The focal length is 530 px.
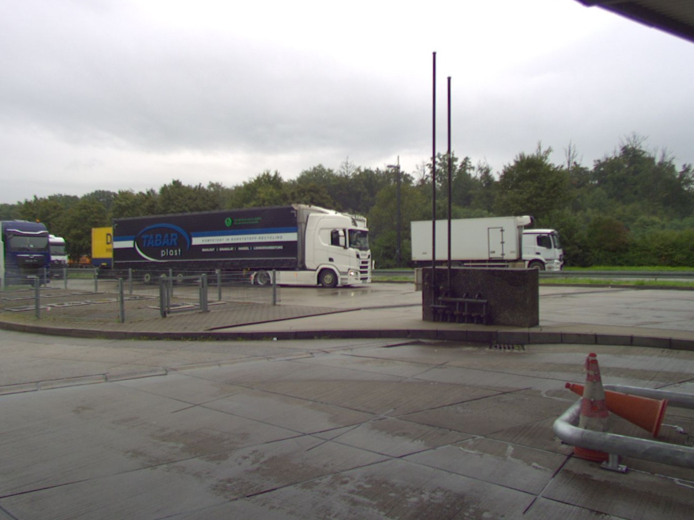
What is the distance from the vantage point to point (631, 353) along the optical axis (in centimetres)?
805

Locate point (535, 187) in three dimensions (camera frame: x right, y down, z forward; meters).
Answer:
(14.94, -5.61, 43.05)

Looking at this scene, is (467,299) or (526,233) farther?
(526,233)

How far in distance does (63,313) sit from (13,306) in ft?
10.3

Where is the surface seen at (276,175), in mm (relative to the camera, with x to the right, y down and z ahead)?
(-7630, -8806, 56594)

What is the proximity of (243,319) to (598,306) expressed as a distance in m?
10.5

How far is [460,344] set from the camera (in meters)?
9.40

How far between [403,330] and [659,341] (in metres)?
4.00

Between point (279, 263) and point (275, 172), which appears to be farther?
point (275, 172)

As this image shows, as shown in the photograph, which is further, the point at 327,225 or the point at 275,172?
the point at 275,172

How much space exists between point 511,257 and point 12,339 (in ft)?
103

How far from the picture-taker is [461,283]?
10.5 metres

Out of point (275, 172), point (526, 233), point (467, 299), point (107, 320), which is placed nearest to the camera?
point (467, 299)

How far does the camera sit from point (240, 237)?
27.5m

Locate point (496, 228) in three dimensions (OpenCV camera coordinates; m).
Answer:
(10.08, -2.05, 36.57)

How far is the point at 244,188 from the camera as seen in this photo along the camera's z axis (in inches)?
2235

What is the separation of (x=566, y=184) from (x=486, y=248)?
38.5ft

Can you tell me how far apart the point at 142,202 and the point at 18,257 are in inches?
1430

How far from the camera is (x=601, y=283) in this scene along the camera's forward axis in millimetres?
24543

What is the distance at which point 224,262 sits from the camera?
28134 millimetres

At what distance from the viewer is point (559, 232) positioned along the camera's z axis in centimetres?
4130

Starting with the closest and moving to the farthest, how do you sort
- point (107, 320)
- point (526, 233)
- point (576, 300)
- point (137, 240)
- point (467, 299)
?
point (467, 299) < point (107, 320) < point (576, 300) < point (137, 240) < point (526, 233)

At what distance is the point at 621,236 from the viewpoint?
135 feet
